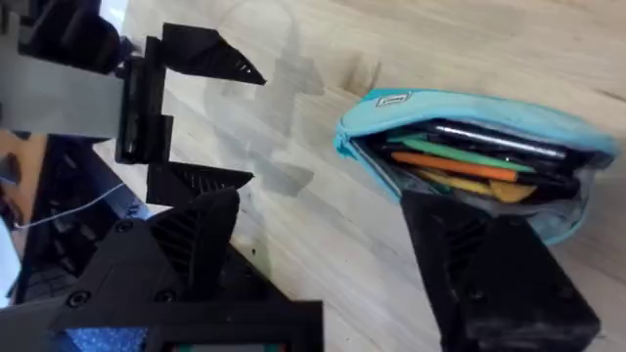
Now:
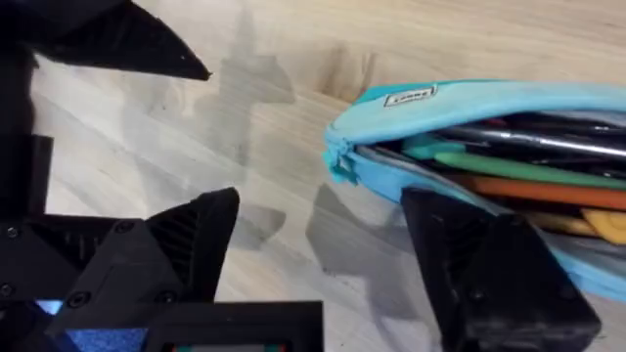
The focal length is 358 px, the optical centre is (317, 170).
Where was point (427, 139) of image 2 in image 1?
[401, 128]
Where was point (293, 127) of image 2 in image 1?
[322, 112]
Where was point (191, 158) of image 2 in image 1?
[252, 130]
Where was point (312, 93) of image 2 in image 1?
[336, 88]
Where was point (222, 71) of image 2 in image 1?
[275, 67]
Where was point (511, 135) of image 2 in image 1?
[450, 130]
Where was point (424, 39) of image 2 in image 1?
[414, 55]
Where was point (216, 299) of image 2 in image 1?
[265, 229]
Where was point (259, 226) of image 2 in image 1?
[296, 179]
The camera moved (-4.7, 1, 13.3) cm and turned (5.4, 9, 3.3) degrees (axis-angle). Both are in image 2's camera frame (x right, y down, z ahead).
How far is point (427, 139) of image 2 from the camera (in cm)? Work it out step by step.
Same point in image 1: (401, 128)
Lens distortion: small
Without the rotation = (401, 128) rotated by (-5.4, -9, -3.3) degrees = (341, 160)
Disparity in x = 341 - 427 = -86 px
Pixels from centre = 341 - 317 = 24 px
Depth = (focal length · move right - pixels from centre · move ahead) / disparity = (358 · (-4.7) - 24 · 13.3) / (-86) = (-1682.6 - 319.2) / (-86) = -2001.8 / (-86) = 23.3 cm
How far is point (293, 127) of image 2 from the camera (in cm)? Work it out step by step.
Same point in image 1: (322, 112)
Lens distortion: small
Without the rotation = (322, 112) rotated by (-5.4, -9, -3.3) degrees = (263, 147)
Disparity in x = 263 - 293 = -30 px
Pixels from centre = 263 - 317 = -54 px
Depth = (focal length · move right - pixels from centre · move ahead) / disparity = (358 · (-4.7) - (-54) · 13.3) / (-30) = (-1682.6 - (-718.2)) / (-30) = -964.4 / (-30) = 32.1 cm
